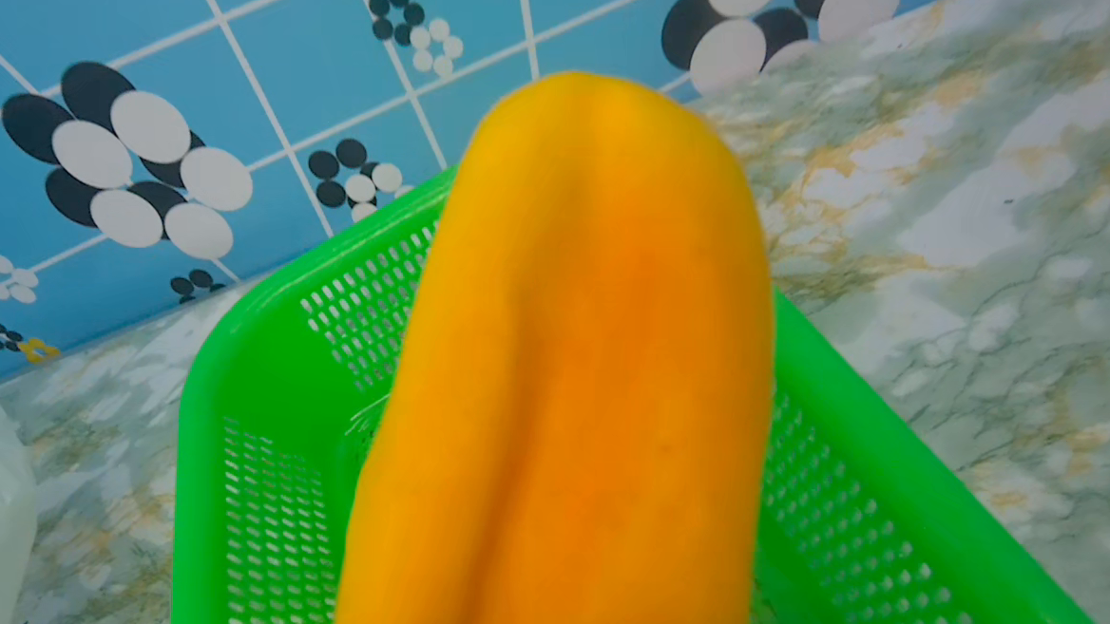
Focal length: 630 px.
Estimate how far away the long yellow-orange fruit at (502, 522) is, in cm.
6.6
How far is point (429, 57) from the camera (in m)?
0.459
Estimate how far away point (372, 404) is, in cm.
40.7
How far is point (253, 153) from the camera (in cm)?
50.4
